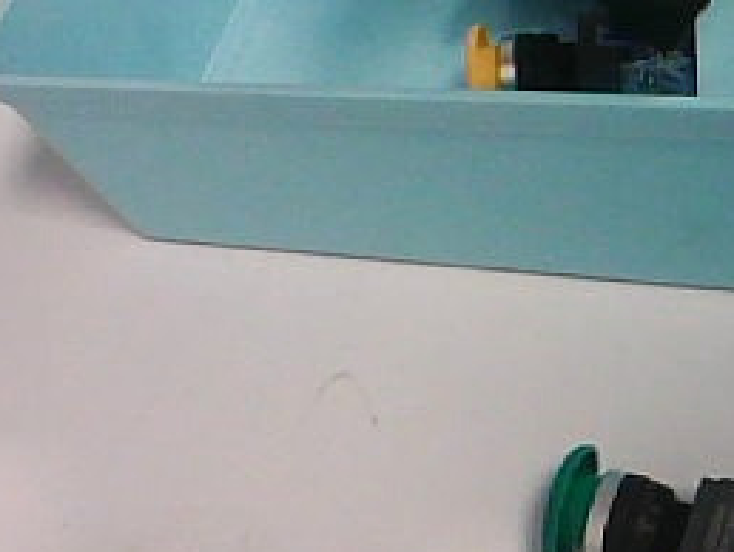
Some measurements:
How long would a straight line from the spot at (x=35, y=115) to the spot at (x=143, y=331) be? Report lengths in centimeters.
approx 8.8 centimeters

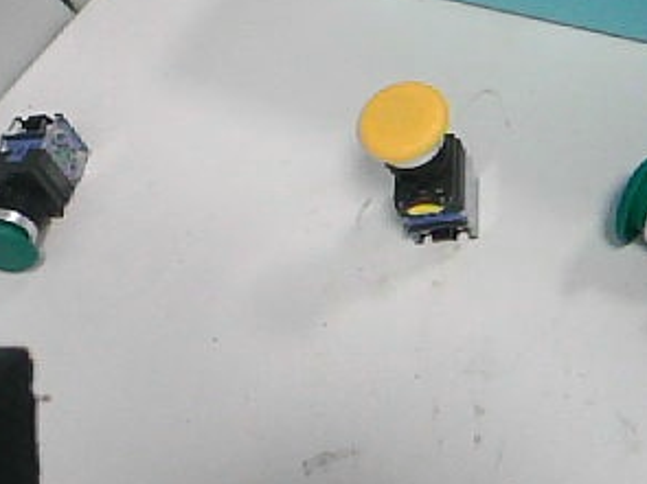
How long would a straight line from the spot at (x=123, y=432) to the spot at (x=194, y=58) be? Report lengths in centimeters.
approx 20.5 centimeters

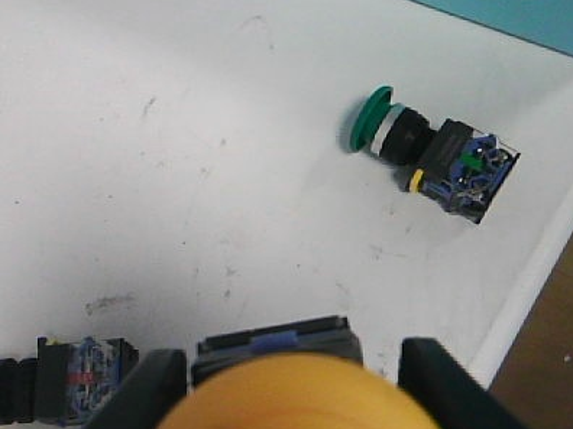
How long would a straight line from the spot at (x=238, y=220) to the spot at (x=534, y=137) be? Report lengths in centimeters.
approx 15.9 centimeters

